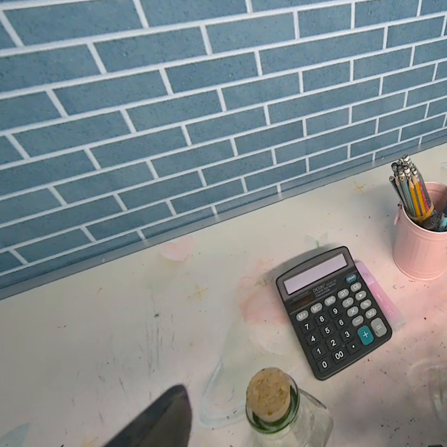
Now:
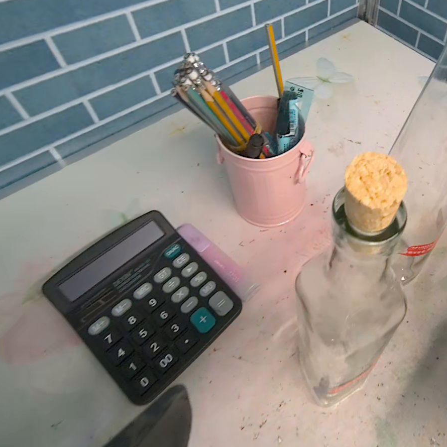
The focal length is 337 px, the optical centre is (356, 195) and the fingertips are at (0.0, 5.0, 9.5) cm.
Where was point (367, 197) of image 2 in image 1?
out of view
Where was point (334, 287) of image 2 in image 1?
out of view
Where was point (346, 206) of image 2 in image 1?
out of view
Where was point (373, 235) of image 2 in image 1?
out of view
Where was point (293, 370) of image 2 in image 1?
[423, 398]
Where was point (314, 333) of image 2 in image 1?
out of view
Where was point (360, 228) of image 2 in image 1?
out of view
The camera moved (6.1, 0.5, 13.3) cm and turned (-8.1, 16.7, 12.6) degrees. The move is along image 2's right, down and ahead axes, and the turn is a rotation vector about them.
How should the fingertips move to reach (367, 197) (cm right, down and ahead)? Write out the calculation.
Match in image 1: out of view, so can't triangulate
Depth ≈ 11.4 cm
Right of the camera = (x - centre x) · depth / focal length = (367 - 356) · 11.4 / 337 = 0.4 cm
Down from the camera = (y - centre y) · depth / focal length = (197 - 195) · 11.4 / 337 = 0.1 cm
From the fingertips = (right, down, depth) - fingertips = (0.4, 0.1, 11.4) - (0.0, 5.0, 9.5) = (0.4, -4.9, 1.9) cm
Between the fingers? no
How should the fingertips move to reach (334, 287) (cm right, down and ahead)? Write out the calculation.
Match in image 1: out of view, so can't triangulate
Depth ≈ 17.0 cm
Right of the camera ≈ -1.1 cm
Down from the camera ≈ 4.3 cm
From the fingertips = (right, down, depth) - fingertips = (-1.1, 4.3, 17.0) - (0.0, 5.0, 9.5) = (-1.1, -0.7, 7.5) cm
Between the fingers? no
